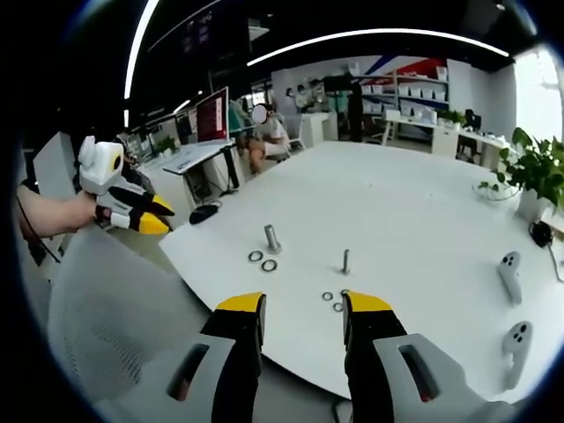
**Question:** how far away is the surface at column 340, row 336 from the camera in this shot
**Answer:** 22.6 cm

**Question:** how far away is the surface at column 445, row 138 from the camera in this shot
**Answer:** 195.7 cm

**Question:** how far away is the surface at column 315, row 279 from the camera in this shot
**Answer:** 32.6 cm

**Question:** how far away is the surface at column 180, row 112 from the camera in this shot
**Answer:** 401.5 cm

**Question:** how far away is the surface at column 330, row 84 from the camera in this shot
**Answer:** 377.2 cm

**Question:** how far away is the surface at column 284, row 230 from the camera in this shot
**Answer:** 46.5 cm

